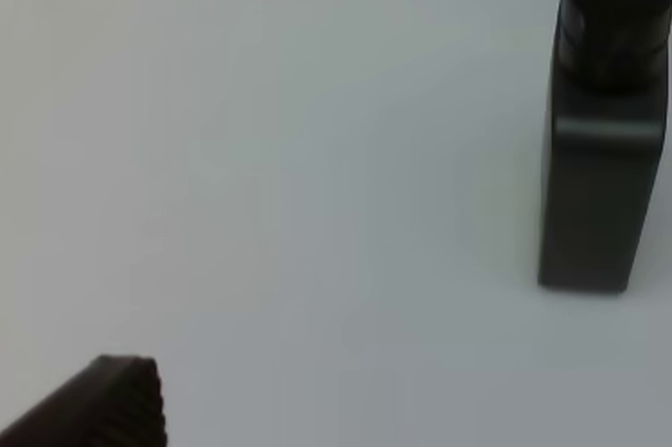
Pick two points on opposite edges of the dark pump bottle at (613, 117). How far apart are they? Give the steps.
Physical size ≈ 3.4 cm
Opposite edges: (549, 113), (665, 122)
Size in the image = √((665 - 549)² + (122 - 113)²) = 116 px
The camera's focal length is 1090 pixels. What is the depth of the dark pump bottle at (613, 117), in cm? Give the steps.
Distance from the camera = focal length · physical size / size in the image = 1090 · 3.4 / 116 = 31.9 cm
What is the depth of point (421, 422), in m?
0.356
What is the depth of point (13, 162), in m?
0.414
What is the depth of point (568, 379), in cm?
36.6
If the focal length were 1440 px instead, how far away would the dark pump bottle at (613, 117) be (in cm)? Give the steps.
Distance from the camera = focal length · physical size / size in the image = 1440 · 3.4 / 116 = 42.2 cm
